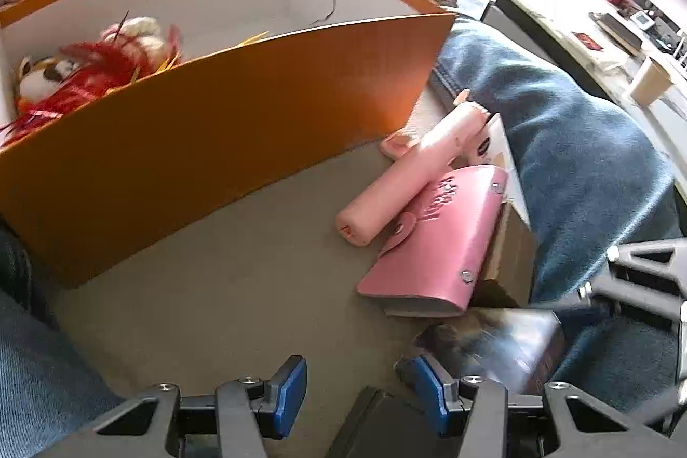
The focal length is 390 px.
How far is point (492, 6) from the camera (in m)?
0.705
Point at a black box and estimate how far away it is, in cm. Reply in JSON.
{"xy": [387, 431], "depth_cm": 19.2}
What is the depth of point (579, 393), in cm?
8.7
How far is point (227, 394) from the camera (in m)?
0.094
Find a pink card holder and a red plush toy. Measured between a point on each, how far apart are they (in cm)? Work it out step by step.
Pink card holder: at (444, 242), depth ~ 21.5 cm
Red plush toy: at (81, 76), depth ~ 17.4 cm
Offset in the image plane ~ 24.6 cm
Depth offset = 21.5 - 17.4 = 4.1 cm
Distance = sqrt(offset in the image plane**2 + depth offset**2) = sqrt(24.6**2 + 4.1**2) = 24.9 cm
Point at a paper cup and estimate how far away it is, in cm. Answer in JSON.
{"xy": [649, 78], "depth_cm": 50.3}
